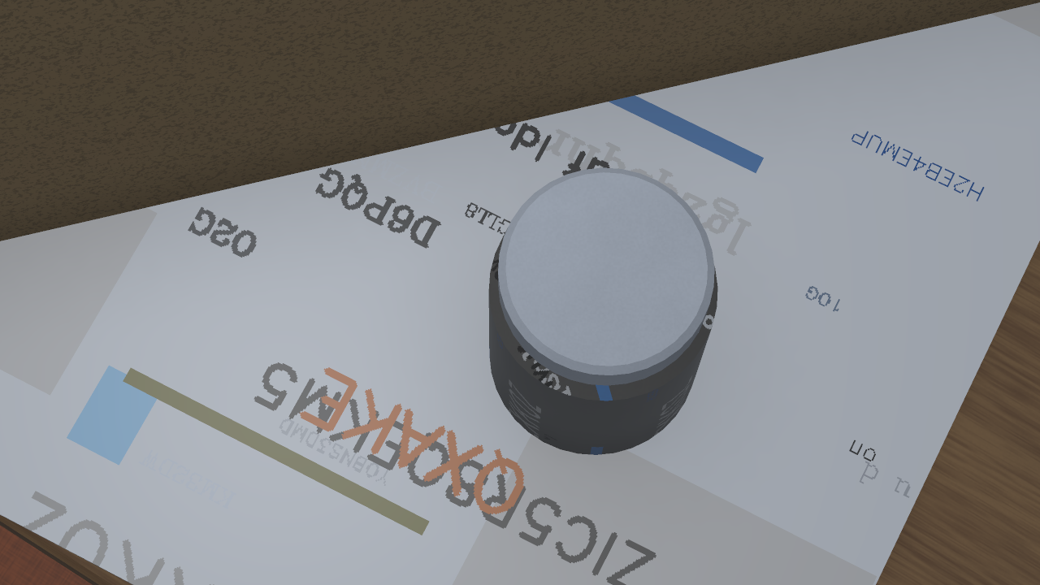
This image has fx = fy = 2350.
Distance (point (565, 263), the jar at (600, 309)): 0.016 meters
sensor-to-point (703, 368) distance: 0.707 meters
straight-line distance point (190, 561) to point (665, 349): 0.168 meters
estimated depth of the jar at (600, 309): 0.614 meters
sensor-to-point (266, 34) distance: 0.617 meters
